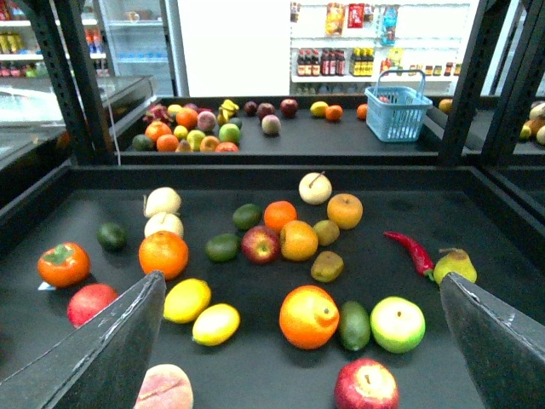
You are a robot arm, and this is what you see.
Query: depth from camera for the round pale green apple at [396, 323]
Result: About 0.514 m.
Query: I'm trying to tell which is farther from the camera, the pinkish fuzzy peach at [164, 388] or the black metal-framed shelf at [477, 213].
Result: The black metal-framed shelf.
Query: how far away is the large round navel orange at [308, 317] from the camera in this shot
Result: About 0.507 m.
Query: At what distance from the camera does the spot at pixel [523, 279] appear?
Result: About 0.673 m.
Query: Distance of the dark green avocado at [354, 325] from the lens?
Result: About 0.531 m.
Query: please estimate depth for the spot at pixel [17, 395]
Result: About 0.057 m.
